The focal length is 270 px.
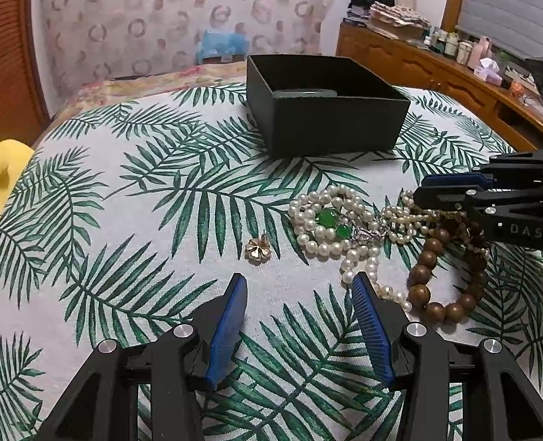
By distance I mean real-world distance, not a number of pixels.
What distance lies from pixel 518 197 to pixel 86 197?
0.999 ft

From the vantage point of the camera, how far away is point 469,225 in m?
0.161

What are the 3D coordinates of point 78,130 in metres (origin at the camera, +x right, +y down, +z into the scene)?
(-0.243, -0.107, 0.254)

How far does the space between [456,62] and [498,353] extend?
1800mm

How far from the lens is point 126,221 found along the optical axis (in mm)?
170

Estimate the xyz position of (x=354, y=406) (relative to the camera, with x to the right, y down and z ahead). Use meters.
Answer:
(0.037, 0.091, 0.102)

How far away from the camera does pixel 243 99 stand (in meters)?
0.296

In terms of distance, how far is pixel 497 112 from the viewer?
2.727 ft

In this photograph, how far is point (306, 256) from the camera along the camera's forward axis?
0.523ft

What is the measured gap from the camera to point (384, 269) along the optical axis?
0.505 ft

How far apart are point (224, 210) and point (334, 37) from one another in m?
2.328

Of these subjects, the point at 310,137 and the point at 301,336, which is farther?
the point at 310,137

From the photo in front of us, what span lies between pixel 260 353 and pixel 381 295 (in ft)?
0.246

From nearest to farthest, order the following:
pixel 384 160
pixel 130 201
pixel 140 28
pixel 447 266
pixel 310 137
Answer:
pixel 447 266 → pixel 130 201 → pixel 310 137 → pixel 384 160 → pixel 140 28

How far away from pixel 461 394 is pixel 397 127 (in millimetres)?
222

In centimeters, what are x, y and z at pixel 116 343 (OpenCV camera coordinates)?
(-5.1, 3.9, 6.9)

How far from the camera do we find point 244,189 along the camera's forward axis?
7.65 inches

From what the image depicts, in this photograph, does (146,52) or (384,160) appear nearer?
(384,160)

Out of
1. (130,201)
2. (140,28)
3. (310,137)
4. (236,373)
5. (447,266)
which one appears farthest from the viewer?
(140,28)

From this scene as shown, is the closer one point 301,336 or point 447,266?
point 301,336

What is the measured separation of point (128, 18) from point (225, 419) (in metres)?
2.170

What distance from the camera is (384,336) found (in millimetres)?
75

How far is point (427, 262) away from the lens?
0.147 m
